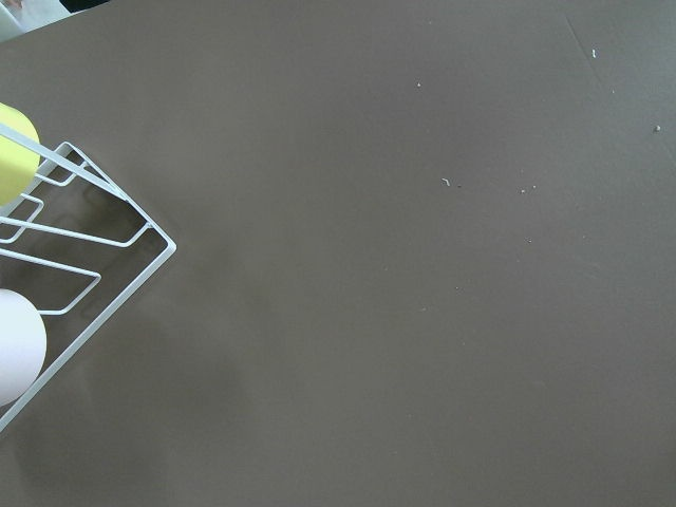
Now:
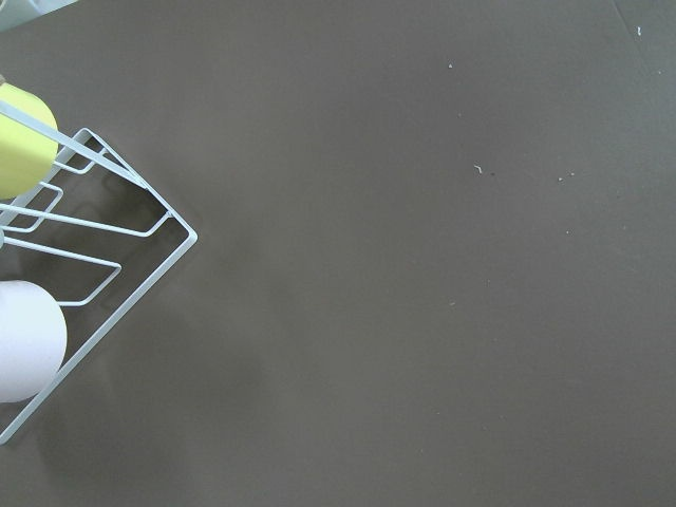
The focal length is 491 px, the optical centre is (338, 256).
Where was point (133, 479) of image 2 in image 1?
[111, 485]
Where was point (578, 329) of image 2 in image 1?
[540, 332]
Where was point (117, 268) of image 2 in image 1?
[97, 278]
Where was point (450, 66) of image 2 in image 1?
[418, 84]
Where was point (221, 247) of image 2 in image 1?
[199, 257]
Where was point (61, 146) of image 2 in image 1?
[43, 158]
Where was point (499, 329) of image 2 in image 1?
[466, 333]
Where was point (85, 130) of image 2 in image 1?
[66, 144]
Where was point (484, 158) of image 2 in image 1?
[451, 172]
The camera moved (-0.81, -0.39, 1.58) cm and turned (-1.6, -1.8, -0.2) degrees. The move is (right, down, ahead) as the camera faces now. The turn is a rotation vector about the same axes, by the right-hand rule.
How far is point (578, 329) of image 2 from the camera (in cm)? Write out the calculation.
Same point in image 1: (540, 332)
Lens distortion: small
With the camera's turn undone = (540, 332) rotated by (1.6, 1.8, 0.2) degrees = (557, 320)
Shift in x = 557 - 578 = -21 px
Pixels from centre = 557 - 338 = 219 px
Depth = (focal length * move right - pixels from centre * move ahead) / shift = (491 * (-0.81) - 219 * 1.58) / (-21) = (-397.71 - 346.02) / (-21) = -743.73 / (-21) = 35.4 cm
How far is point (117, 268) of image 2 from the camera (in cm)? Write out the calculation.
Same point in image 1: (97, 278)
Lens distortion: small
With the camera's turn undone = (97, 278) rotated by (1.6, 1.8, 0.2) degrees = (116, 263)
Shift in y = 263 - 268 = -5 px, too small to triangulate
Depth by eye ~ 39.8 cm
